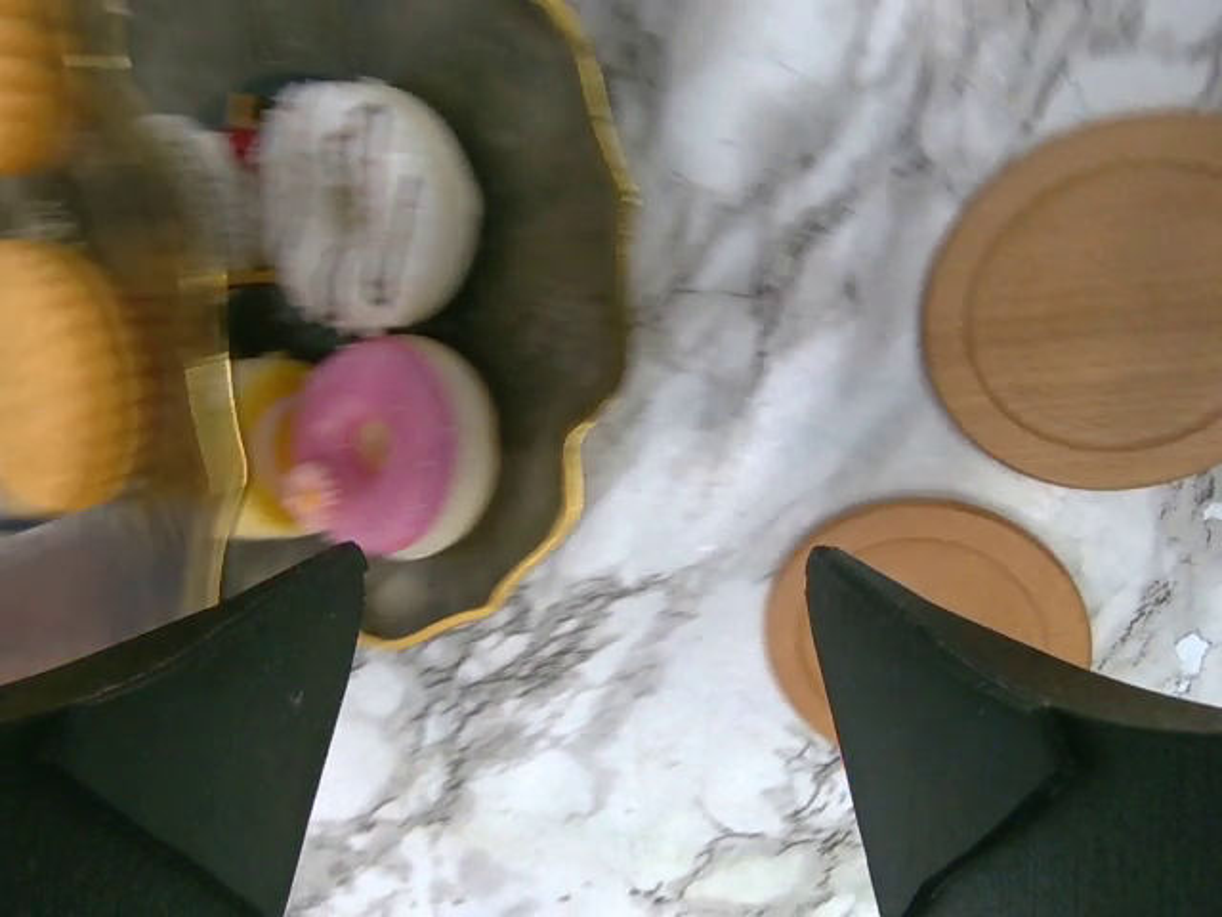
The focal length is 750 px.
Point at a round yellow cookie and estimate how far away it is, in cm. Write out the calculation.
Location: (73, 386)
Edges: (73, 251), (73, 511)
Size in the image = 511 - 251 = 260 px
True size ≈ 4.9 cm
Distance = focal length × true size / size in the image = 750 × 4.9 / 260 = 14.1 cm
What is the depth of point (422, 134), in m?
0.199
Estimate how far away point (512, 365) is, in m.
0.224
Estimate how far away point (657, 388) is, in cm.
23.1
